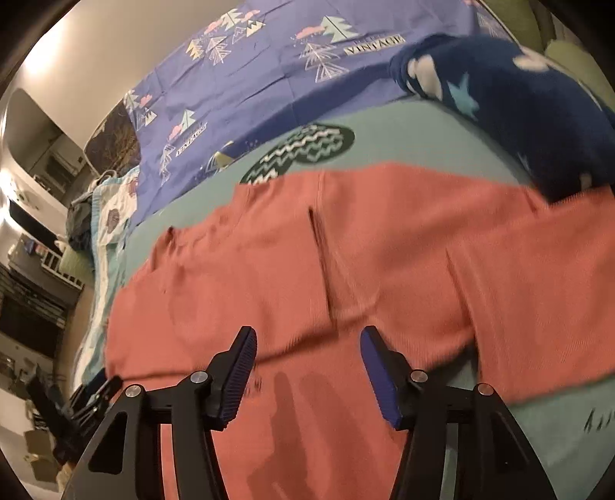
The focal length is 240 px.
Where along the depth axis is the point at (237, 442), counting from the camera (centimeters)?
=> 12.2cm
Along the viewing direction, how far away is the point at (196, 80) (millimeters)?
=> 602mm
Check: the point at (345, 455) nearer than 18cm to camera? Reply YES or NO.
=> YES
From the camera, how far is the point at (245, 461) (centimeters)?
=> 11.3cm
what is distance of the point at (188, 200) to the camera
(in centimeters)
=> 33.6cm
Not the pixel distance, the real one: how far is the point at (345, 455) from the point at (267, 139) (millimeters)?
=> 521mm
